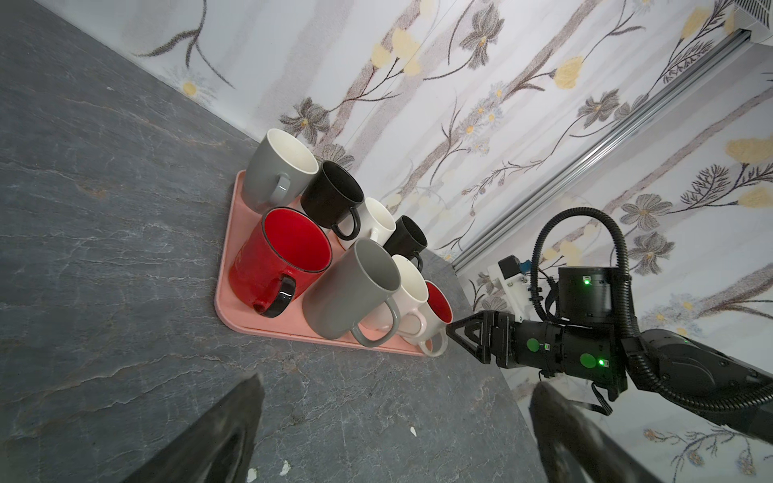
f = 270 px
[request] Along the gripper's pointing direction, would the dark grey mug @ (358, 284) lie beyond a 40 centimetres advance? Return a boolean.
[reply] False
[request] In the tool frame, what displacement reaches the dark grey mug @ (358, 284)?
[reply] Shift 4 centimetres to the left, 10 centimetres down and 20 centimetres forward.
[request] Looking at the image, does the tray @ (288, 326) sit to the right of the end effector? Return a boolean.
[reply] False
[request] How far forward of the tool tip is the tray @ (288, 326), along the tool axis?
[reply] 19 centimetres forward.
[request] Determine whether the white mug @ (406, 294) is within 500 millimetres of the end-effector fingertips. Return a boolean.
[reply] True
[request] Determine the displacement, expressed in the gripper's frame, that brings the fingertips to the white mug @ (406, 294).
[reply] In the end effector's own frame, reaching the white mug @ (406, 294) takes a move of 2 centimetres to the right, 15 centimetres down and 25 centimetres forward.
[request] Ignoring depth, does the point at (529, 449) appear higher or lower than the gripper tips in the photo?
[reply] In the photo, the point at (529, 449) appears lower than the gripper tips.
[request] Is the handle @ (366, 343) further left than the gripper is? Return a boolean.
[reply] True
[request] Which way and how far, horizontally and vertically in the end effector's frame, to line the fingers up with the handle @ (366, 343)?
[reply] To center the handle @ (366, 343) on the tool axis, the gripper moves 3 centimetres to the left and 19 centimetres down.
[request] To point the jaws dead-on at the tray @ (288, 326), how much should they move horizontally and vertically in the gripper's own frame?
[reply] Aligning the claw with the tray @ (288, 326) in the gripper's frame takes 13 centimetres to the left and 15 centimetres down.
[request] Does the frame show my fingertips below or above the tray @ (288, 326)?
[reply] In the frame, the fingertips are below the tray @ (288, 326).
